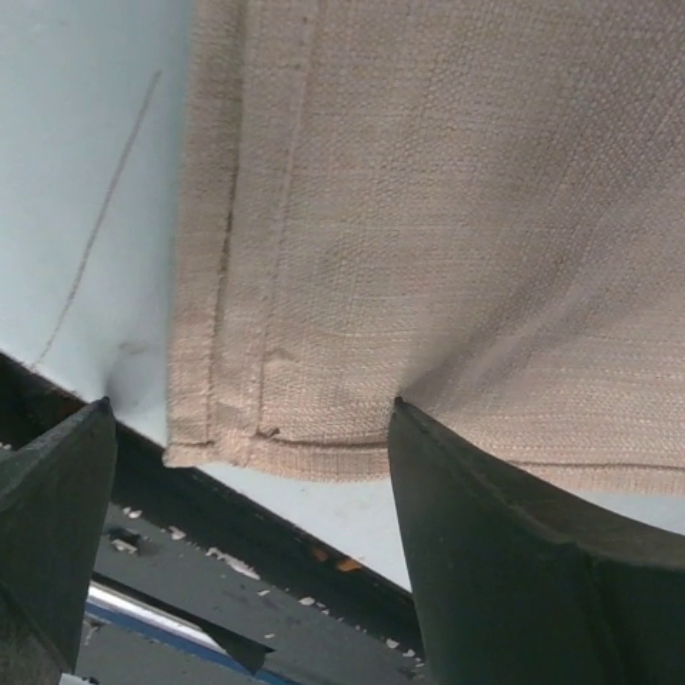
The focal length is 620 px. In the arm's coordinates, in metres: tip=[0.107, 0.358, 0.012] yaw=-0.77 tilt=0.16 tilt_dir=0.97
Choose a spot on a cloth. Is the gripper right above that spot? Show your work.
Cloth: at (518, 224)
Going straight down, the gripper lands at: (251, 405)
Offset right in the picture: about 0.050 m
Offset up in the picture: about 0.052 m
Picture right, in the arm's axes = (cos(yaw), sin(yaw)) = (cos(-0.77), sin(-0.77)) = (0.718, -0.696)
Picture up, in the arm's axes = (-sin(yaw), cos(yaw)) = (0.696, 0.718)
Move = offset right * picture right + offset up * picture up = 0.050 * (0.718, -0.696) + 0.052 * (0.696, 0.718) = (0.072, 0.003) m
New position = tip + move = (0.107, 0.358) + (0.072, 0.003) = (0.179, 0.361) m
Length of the move = sqrt(0.072^2 + 0.003^2) = 0.072 m
Lined up (within 0.02 m)? 0.072 >= 0.02, so no
